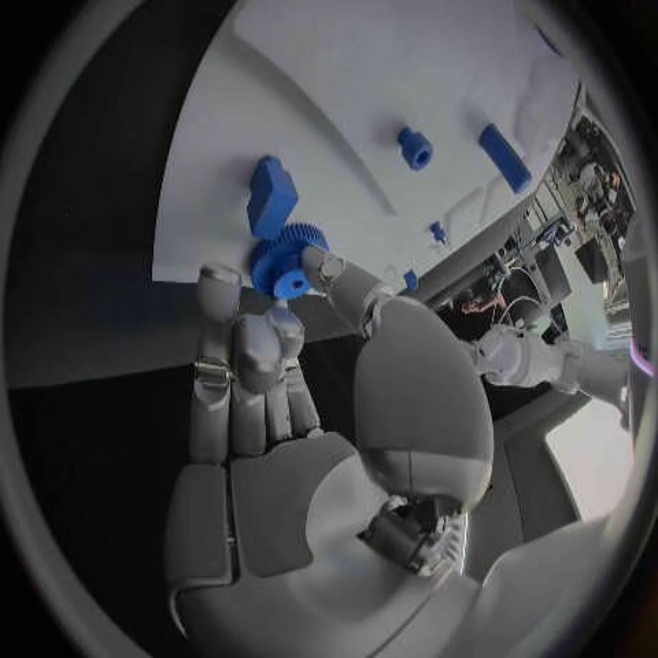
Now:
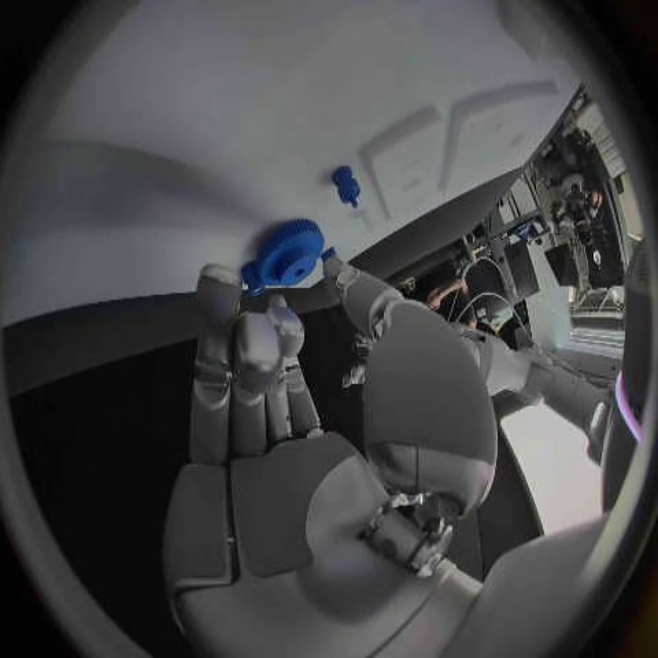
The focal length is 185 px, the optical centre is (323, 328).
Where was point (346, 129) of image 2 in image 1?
[443, 205]
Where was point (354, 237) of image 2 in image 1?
[425, 262]
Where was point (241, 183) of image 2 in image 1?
[396, 229]
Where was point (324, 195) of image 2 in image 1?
[423, 236]
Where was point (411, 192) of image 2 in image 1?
[464, 230]
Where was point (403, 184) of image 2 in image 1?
[461, 226]
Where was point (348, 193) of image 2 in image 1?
[440, 237]
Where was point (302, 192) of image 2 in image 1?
[415, 235]
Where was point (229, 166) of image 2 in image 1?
[397, 221]
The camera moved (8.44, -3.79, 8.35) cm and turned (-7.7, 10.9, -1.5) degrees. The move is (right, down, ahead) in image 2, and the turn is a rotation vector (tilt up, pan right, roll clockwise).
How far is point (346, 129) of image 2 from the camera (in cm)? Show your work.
In image 1: (443, 205)
Lens distortion: too large to triangulate
Depth by eye: about 7.2 cm
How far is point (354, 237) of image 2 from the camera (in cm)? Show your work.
In image 1: (425, 262)
Lens distortion: too large to triangulate
Depth by eye: about 20.7 cm
